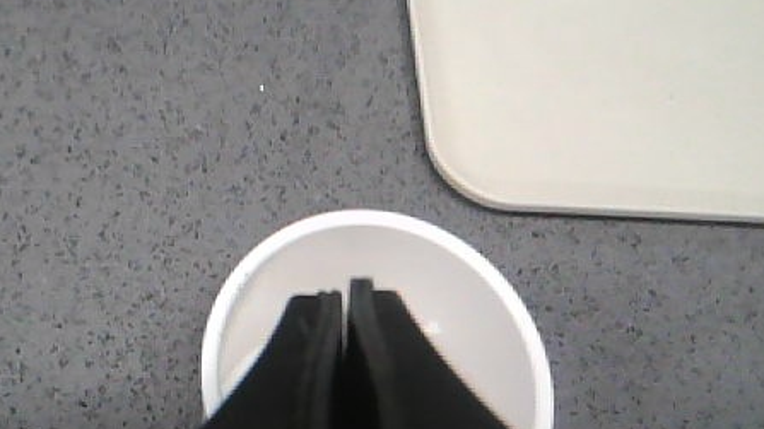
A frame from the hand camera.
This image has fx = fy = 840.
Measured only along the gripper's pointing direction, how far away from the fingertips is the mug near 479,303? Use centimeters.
12.1 cm
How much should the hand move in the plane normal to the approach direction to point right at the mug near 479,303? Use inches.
right 1.7 in / down 2.2 in
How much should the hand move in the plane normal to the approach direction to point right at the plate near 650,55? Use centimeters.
right 16.0 cm / down 3.1 cm
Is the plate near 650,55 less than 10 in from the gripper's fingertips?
no
